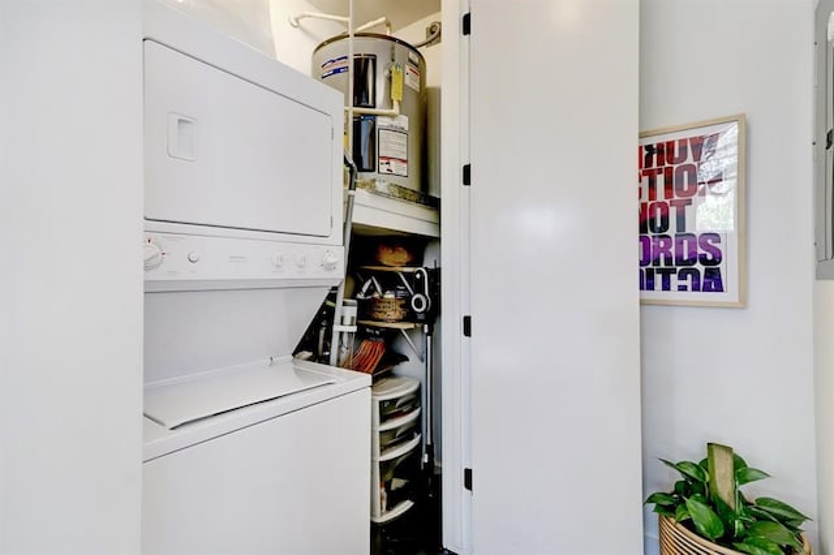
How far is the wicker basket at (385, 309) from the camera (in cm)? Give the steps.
Edge pixels: (358, 307), (407, 310)
True size ≈ 27.0 cm
Size in the image = √((407 - 358)² + (310 - 307)²) = 49 px
Focal length ≈ 390 px
Distance from the camera = focal length · true size / size in the image = 390 · 27.0 / 49 = 214.9 cm
